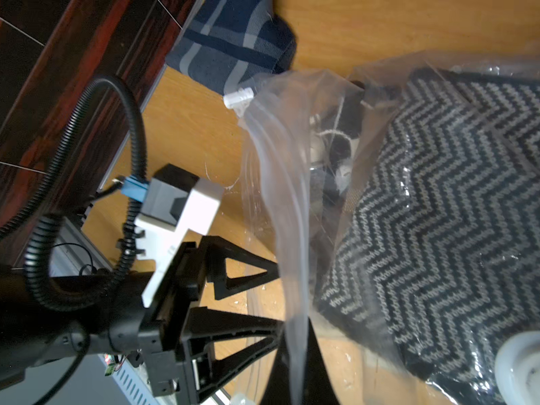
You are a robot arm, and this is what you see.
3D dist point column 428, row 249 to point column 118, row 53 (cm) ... 70
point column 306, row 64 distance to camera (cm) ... 40
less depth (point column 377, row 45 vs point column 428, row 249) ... point column 428, row 249
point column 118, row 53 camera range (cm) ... 55
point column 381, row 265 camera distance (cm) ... 18
